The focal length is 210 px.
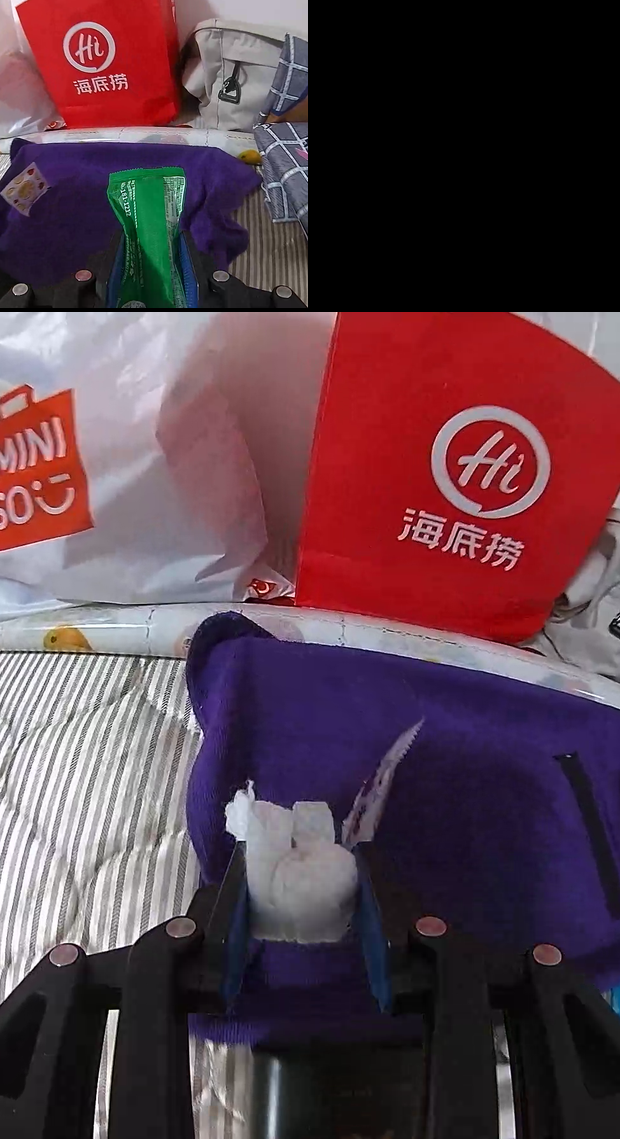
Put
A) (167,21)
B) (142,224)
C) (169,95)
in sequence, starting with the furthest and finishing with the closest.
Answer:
(169,95) → (167,21) → (142,224)

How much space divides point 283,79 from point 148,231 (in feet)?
0.793

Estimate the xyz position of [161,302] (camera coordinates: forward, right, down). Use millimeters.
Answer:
(75, 3, 64)

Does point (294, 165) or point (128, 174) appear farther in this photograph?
point (294, 165)

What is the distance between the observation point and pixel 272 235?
8.09 inches

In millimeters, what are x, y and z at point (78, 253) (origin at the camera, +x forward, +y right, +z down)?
(215, -88, 114)

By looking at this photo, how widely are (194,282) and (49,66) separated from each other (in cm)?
37.0

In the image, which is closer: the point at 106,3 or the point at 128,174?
the point at 128,174

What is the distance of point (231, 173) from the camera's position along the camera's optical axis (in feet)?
0.775

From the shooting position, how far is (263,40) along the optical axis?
0.230 meters

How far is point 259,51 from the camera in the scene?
238mm

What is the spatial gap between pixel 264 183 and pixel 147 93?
21.3 centimetres

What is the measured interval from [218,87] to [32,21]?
1.029ft

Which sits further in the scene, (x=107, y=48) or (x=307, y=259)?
(x=107, y=48)

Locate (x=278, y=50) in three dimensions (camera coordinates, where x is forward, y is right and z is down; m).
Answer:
(0.225, 0.165, -0.146)

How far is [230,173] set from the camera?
0.777 ft

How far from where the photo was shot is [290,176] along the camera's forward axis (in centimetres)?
18.6

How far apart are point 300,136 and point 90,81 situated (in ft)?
1.050

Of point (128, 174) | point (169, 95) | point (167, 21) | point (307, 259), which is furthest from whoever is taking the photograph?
point (169, 95)

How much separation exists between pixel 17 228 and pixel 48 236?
63 millimetres

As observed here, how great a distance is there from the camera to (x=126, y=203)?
0.116 metres

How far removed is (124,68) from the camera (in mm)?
296

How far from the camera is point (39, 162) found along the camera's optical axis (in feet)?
1.048
